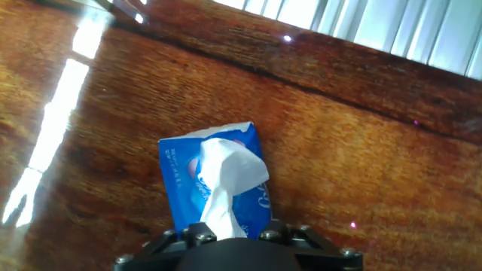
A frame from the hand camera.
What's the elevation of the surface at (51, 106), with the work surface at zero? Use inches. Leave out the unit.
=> 0.0
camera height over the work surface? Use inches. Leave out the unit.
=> 14.4
